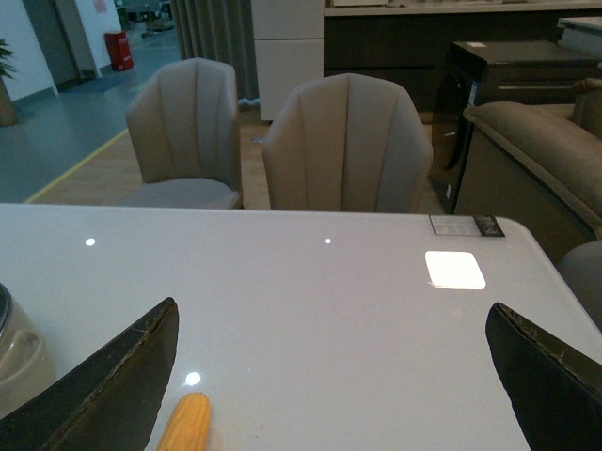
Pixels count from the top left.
which is nearer, pixel 355,84 or pixel 286,370
=> Pixel 286,370.
Give me the difference in range between pixel 516,372 and pixel 89,408, the first being farther.
=> 2.3 centimeters.
I'd like the distance from the camera to pixel 308,408.
=> 44.2 centimeters.
How far does pixel 122,418 lie from the point of view of this shot?
=> 7.4 centimeters.
How far away from the viewer does pixel 208,289 sit?
=> 62.2 centimeters.
What is the distance between pixel 516,372 and pixel 89,408, measured point to point?
=> 9.0 centimeters.
